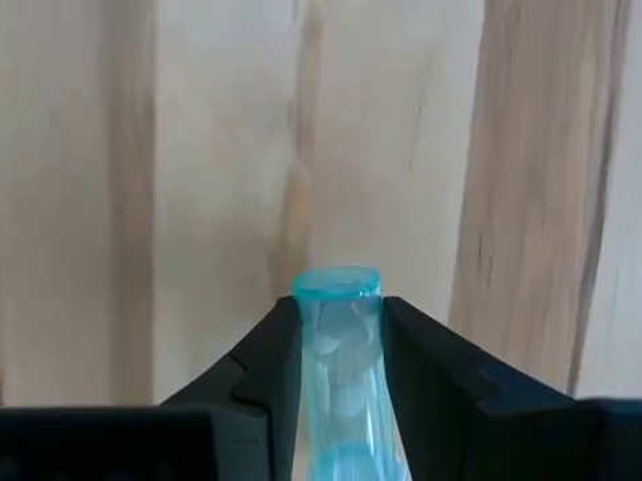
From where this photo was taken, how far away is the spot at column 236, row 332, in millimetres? 126
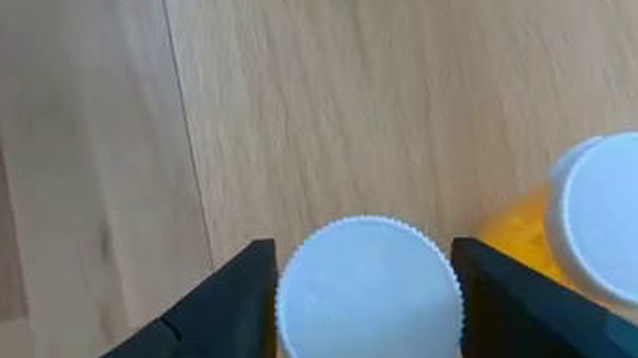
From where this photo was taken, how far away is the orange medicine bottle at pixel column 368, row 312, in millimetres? 88
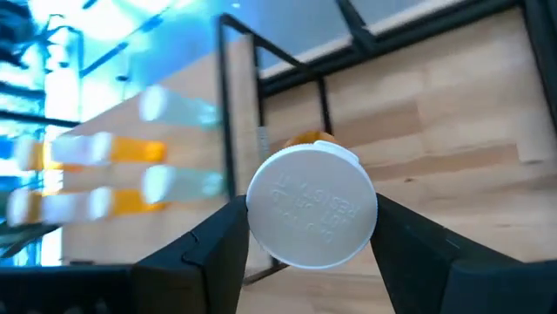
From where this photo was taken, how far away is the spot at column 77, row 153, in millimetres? 316
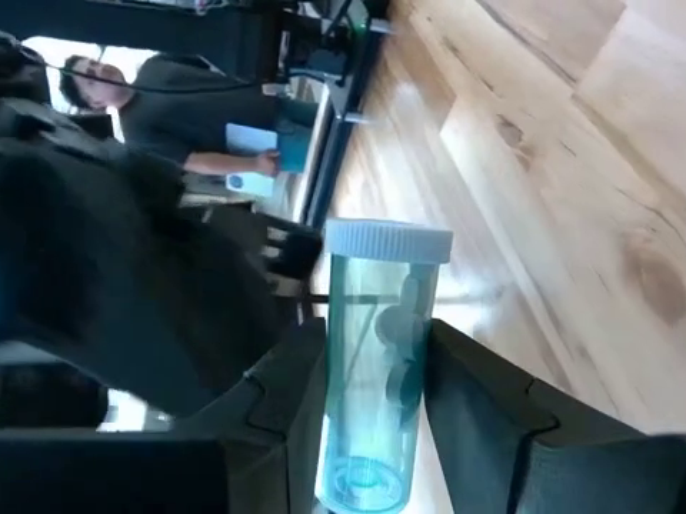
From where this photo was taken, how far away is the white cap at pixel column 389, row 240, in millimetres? 87
